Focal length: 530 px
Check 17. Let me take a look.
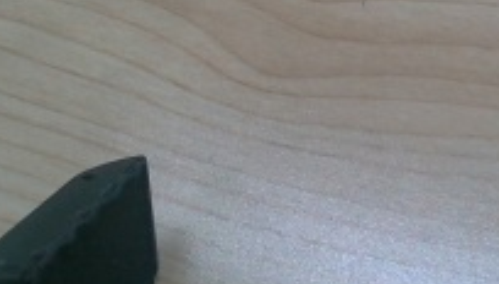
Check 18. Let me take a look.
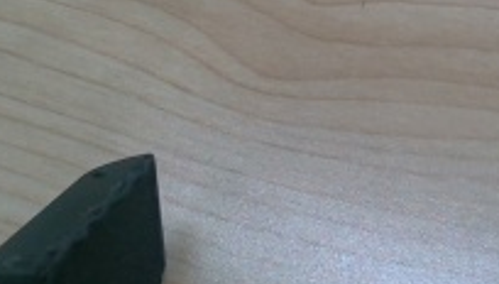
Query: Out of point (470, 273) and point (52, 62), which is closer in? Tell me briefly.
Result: Looks like point (470, 273).
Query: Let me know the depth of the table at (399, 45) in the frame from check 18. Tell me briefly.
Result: 12.5 cm.
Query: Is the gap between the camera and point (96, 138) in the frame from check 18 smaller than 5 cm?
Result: no
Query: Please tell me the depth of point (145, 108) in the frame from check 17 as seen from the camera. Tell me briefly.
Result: I'd estimate 12.3 cm.
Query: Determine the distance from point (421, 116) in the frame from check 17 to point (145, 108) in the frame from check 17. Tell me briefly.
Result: Just about 6.1 cm.
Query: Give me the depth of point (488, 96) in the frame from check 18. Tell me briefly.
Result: About 11.4 cm from the camera.
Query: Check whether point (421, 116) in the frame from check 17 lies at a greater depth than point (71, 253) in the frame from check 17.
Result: yes
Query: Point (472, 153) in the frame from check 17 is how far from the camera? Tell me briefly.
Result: 10.7 cm.
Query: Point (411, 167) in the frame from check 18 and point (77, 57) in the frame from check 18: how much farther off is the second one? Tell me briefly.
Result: Point (77, 57) in the frame from check 18 is farther by 2.6 cm.
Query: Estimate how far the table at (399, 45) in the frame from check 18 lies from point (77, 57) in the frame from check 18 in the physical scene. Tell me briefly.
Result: approx 7.7 cm
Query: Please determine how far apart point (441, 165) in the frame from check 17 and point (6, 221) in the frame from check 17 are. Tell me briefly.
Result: Around 8.9 cm.
